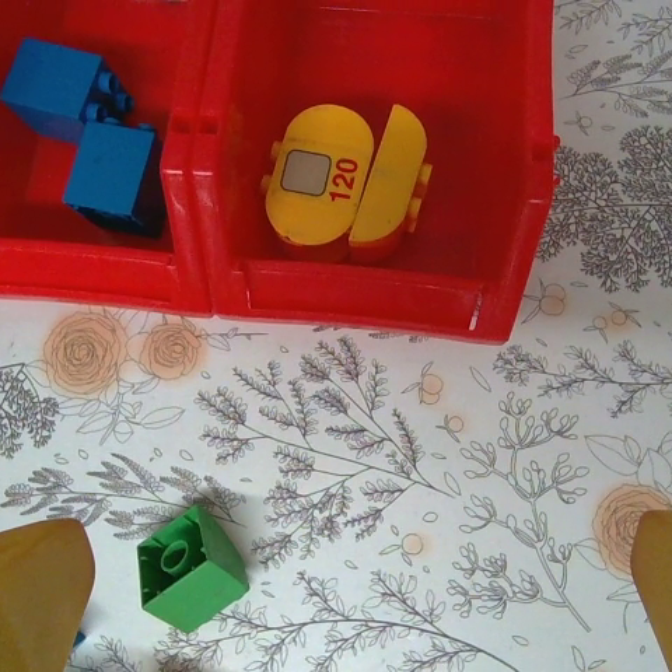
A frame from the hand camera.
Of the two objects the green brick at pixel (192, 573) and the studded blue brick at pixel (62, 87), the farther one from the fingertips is the studded blue brick.
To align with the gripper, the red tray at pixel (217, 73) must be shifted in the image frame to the right.
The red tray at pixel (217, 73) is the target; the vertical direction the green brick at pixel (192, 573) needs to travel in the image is up.
